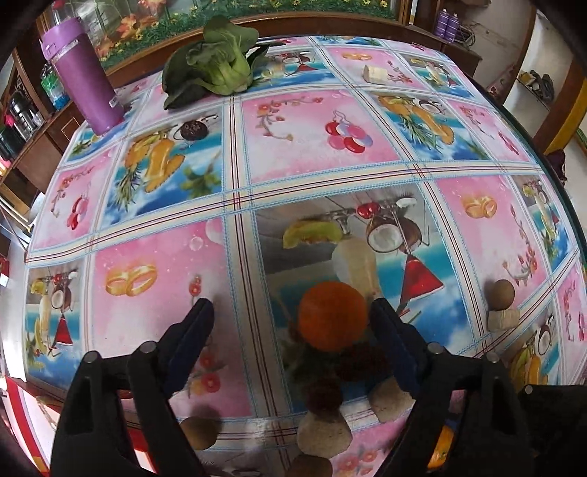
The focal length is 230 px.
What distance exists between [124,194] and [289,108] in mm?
179

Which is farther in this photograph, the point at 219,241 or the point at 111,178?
the point at 111,178

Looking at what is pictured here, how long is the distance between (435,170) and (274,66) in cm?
25.7

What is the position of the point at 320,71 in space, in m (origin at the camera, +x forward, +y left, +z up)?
(0.240, -0.039, 0.230)

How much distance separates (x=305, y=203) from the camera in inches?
5.83

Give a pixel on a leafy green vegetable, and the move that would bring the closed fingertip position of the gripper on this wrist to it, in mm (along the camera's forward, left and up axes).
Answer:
(217, 70), offset (48, 78, 216)

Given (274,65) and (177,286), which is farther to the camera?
(274,65)

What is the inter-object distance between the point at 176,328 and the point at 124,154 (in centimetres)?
22.1

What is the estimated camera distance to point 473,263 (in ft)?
0.41

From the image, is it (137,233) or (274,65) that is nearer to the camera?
(137,233)

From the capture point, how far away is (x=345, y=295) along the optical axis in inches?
3.94

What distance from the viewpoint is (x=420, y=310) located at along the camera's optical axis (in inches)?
4.55

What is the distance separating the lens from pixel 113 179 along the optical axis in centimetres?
17.3

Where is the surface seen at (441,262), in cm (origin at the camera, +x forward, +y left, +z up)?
(12.7, -10.1, -1.4)

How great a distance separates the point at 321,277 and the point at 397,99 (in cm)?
23.6

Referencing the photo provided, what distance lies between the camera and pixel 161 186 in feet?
0.53

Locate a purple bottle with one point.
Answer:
(83, 81)

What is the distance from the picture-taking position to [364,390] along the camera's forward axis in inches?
3.90

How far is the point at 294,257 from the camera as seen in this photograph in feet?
0.44
